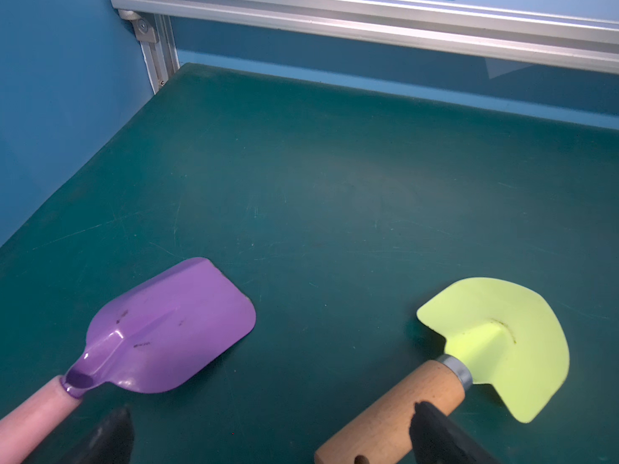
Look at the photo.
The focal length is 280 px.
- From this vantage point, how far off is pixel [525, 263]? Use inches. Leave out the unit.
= 9.7
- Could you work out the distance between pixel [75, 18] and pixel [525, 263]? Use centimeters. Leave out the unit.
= 46.5
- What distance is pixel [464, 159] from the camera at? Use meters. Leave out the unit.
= 0.329
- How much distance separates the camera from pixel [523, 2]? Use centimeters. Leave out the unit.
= 33.7
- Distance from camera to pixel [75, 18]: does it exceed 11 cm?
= Yep
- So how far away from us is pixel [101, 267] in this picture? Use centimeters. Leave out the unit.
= 18.7
